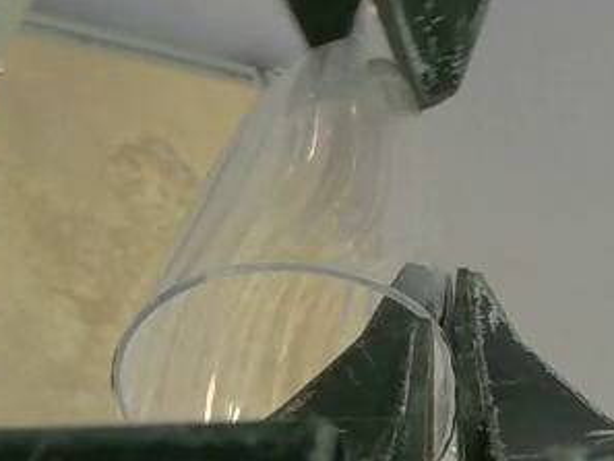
Question: How far does the spot at pixel column 197, row 116 sit from the spot at pixel column 612, row 102, in centimetres?
Answer: about 34.2 cm

Question: I'm checking: the spot at pixel column 395, row 433 further than 4 cm from the camera? Answer yes or no.
Answer: yes

Question: Give me the range from the camera to the spot at pixel column 612, row 102. Use centimetres.
Answer: about 63.0 cm

Question: What distance is there between the spot at pixel column 395, row 433 and the spot at pixel column 87, row 381, in centimetres?
Answer: about 46.2 cm

Question: What is the distance between the spot at pixel column 73, row 9 and the spot at pixel column 416, row 292, measured point to point, in centimetres?
Answer: about 62.3 cm

Question: Which has the lower depth value, the spot at pixel column 135, row 38 or the spot at pixel column 416, row 292?
Answer: the spot at pixel column 416, row 292

Question: Please tell me the depth of the spot at pixel column 87, row 381 as seen from the camera. Use centimetres.
Answer: about 51.3 cm

